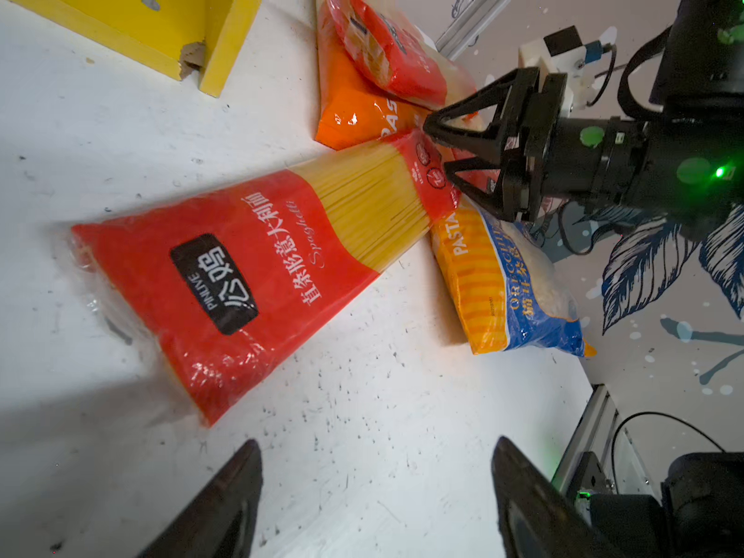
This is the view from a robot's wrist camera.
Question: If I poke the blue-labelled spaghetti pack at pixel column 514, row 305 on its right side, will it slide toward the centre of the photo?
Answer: yes

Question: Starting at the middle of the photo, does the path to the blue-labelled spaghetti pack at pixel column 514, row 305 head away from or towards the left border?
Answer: away from

